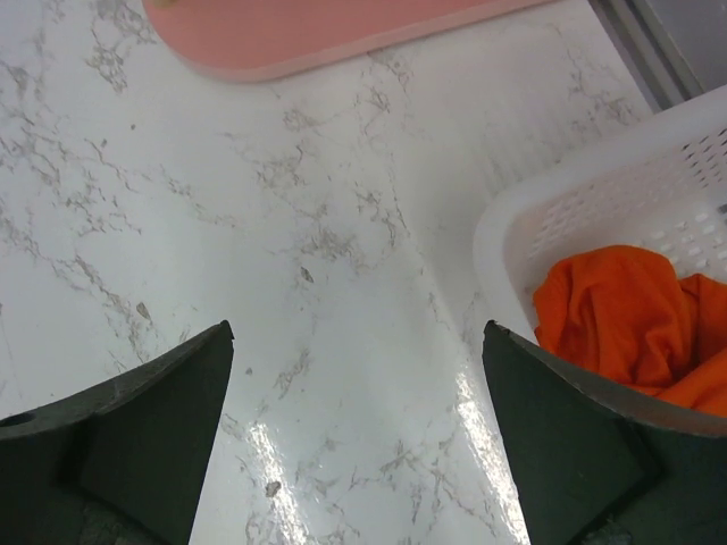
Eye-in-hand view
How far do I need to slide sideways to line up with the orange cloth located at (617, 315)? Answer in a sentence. The lateral shift required before the jaws line up with the orange cloth located at (617, 315) is 14.7 centimetres right.
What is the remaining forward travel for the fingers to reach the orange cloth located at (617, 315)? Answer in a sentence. The approach-axis offset between the TCP and the orange cloth located at (617, 315) is 6.1 centimetres.
